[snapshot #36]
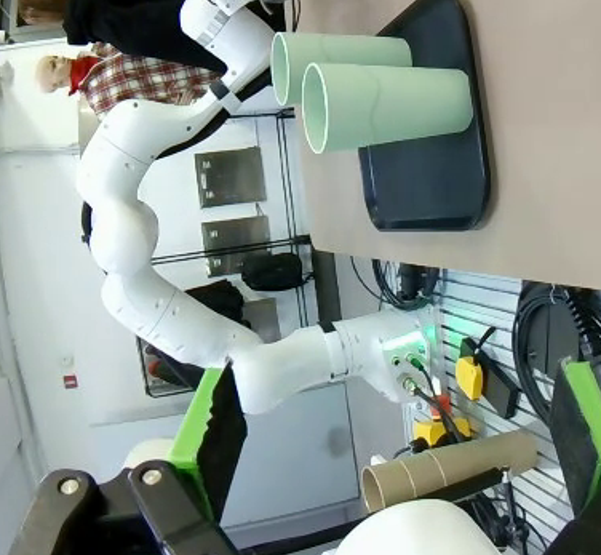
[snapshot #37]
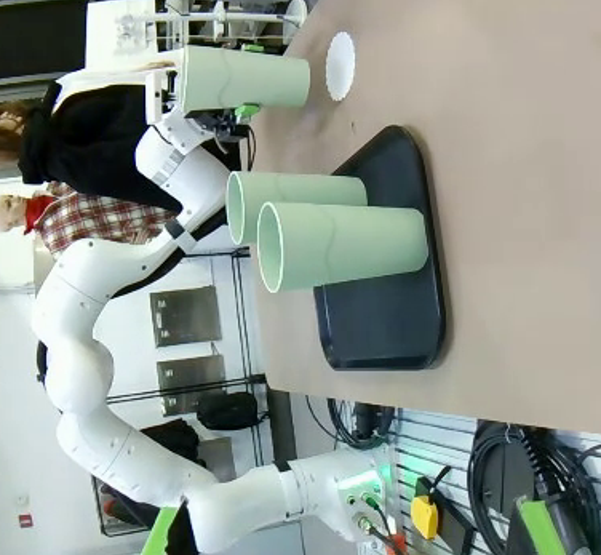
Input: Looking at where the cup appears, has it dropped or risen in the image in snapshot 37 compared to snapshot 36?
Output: dropped
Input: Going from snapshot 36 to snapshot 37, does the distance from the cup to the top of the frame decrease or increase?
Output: increase
